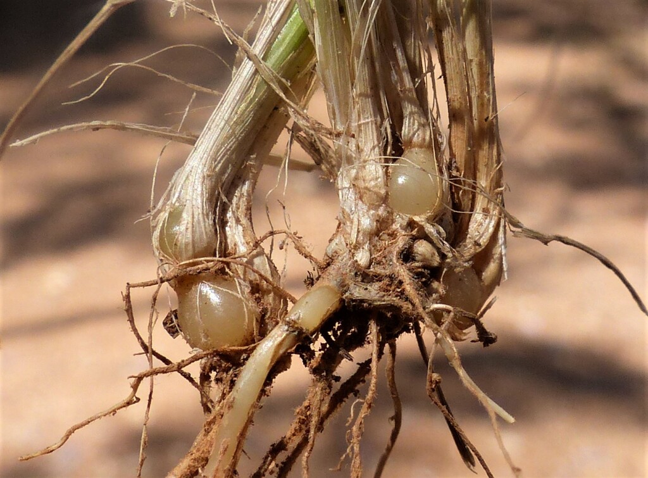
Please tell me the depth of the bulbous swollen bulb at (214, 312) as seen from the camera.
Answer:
0.105m
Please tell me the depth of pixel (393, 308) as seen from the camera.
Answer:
0.104m
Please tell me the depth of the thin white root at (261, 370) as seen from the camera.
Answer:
0.101m
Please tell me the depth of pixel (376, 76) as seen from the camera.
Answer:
0.102m
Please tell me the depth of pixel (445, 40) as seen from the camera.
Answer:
0.103m
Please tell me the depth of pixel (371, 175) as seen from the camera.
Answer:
0.103m
